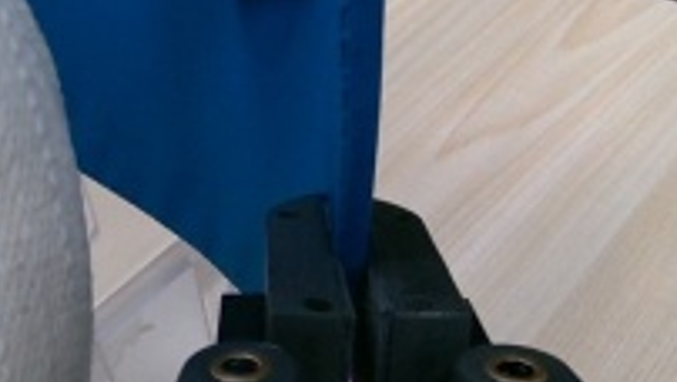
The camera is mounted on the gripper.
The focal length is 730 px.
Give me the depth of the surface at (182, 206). 6.9 in.
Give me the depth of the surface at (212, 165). 6.4 in.
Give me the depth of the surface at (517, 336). 8.9 in.
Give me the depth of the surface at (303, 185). 5.0 in.
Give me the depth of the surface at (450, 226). 10.2 in.
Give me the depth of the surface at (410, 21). 13.6 in.
